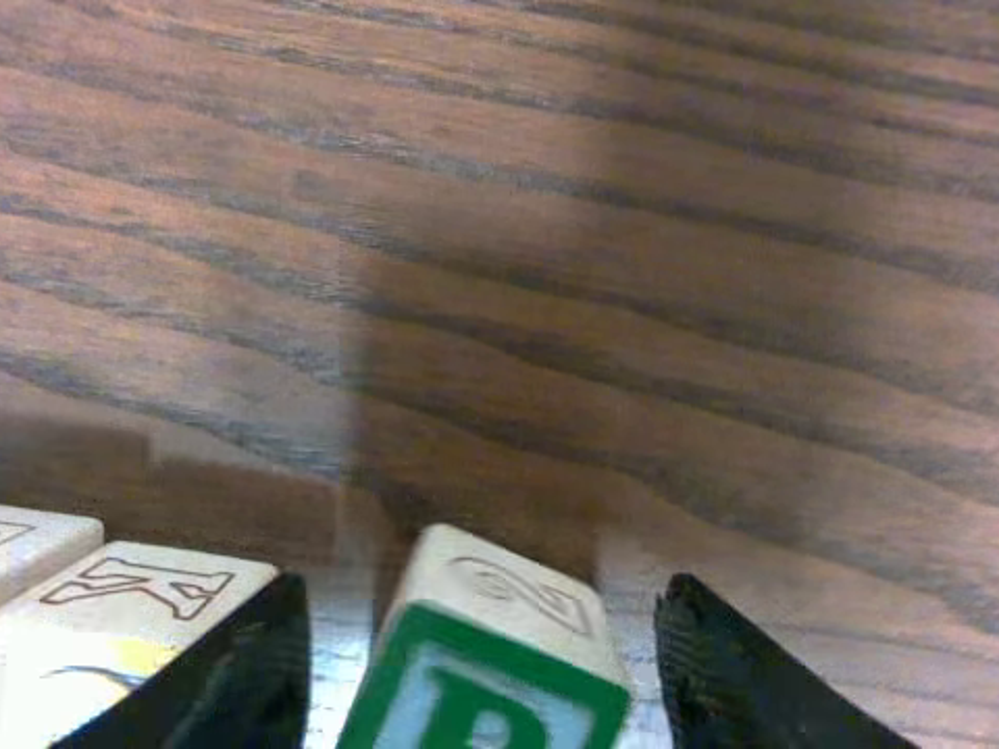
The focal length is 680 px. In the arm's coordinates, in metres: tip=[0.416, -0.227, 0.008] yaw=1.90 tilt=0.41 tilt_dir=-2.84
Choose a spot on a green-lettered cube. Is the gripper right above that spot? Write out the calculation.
Green-lettered cube: at (469, 698)
Where the gripper would land: (470, 614)
Offset right in the image ≈ 0.000 m
Offset up in the image ≈ -0.002 m
Image right, in the arm's axes = (cos(yaw), sin(yaw)) = (cos(1.90), sin(1.90)) = (-0.323, 0.946)
Image up, in the arm's axes = (-sin(yaw), cos(yaw)) = (-0.946, -0.323)
Move = offset right × image right + offset up × image up = 0.000 × (-0.323, 0.946) + (-0.002) × (-0.946, -0.323) = (0.002, 0.001) m
Goal = tip + move = (0.416, -0.227) + (0.002, 0.001) = (0.418, -0.226) m
Distance to move = √(0.002² + 0.001²) = 0.002 m
Lined up (within 0.02 m)? 0.002 < 0.02, so yes
